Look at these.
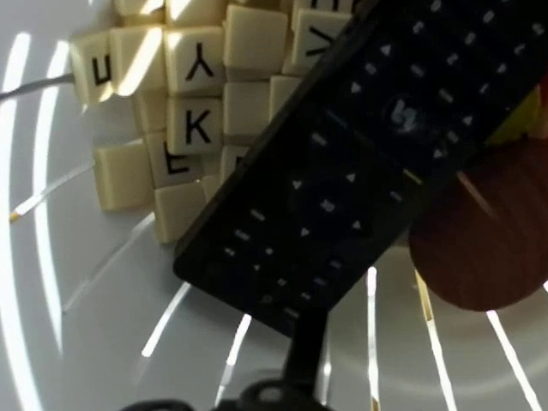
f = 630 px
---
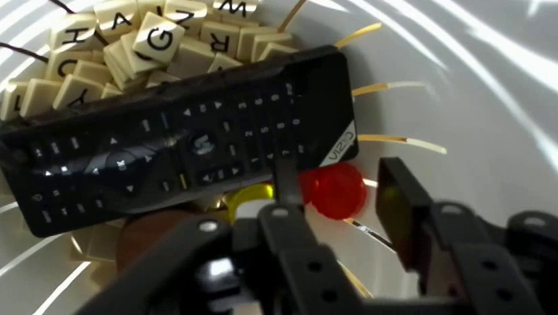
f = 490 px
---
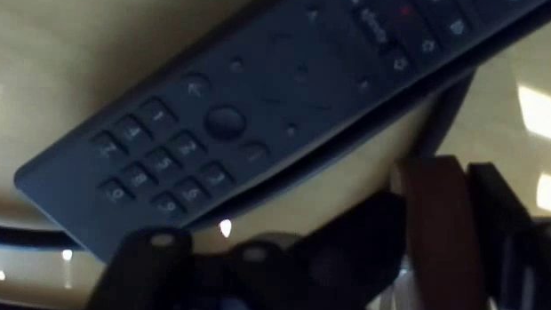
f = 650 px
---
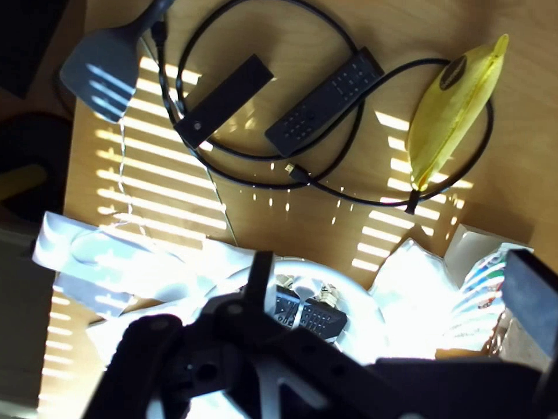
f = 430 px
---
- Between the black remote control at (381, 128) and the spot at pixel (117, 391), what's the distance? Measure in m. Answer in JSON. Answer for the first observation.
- {"answer_m": 0.109}
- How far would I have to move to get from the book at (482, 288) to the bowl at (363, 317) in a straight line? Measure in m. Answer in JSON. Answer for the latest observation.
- {"answer_m": 0.204}
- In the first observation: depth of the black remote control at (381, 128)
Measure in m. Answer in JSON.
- {"answer_m": 0.189}
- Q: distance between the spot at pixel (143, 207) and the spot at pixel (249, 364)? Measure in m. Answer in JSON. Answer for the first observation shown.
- {"answer_m": 0.066}
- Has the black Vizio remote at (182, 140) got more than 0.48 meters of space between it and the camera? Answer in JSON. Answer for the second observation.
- {"answer": false}
